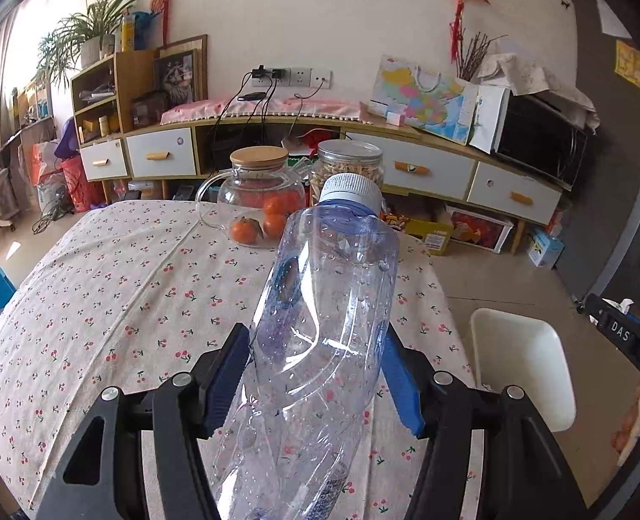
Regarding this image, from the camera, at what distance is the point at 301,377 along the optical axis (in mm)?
96

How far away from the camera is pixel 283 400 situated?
9.4cm

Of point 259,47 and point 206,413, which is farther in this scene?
point 259,47

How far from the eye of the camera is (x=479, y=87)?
734mm

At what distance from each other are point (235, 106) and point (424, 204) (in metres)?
0.880

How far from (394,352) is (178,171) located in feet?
3.617

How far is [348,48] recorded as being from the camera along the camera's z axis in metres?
0.808

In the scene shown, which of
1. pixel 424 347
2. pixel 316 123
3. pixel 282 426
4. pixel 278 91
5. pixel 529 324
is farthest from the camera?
pixel 278 91

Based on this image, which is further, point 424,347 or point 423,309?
point 423,309

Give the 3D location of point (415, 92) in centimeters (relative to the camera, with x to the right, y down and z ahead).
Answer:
(38.4, -66.8, 83.8)

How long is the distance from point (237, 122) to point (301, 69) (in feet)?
1.297

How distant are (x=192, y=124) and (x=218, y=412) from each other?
3.342 ft

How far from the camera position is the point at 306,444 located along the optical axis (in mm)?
88

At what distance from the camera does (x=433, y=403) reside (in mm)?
66

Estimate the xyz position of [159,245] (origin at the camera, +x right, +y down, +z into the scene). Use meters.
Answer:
(-0.257, -0.025, 0.364)

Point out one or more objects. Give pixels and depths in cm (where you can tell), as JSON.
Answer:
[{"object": "empty clear plastic bottle", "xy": [318, 322]}, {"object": "cherry-print tablecloth", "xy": [127, 301], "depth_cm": 27.1}]

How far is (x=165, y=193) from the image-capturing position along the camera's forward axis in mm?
1012

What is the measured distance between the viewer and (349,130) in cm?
78.3
